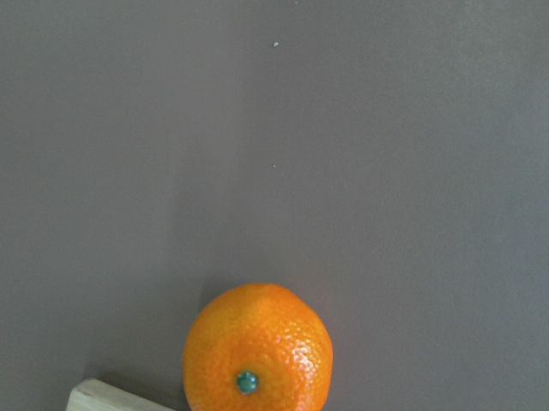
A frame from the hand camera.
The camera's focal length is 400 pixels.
> How far back from the lens is the surface at 39,389?
24.6 cm.
> Which is closer: the surface at 463,86, the surface at 64,298?
The surface at 463,86.
> Let me know the depth of the surface at 262,128.
23.4 cm.
> Range to the surface at 461,274?
20.8 cm.
> Quick one: depth of the surface at 402,276?
21.4 cm.
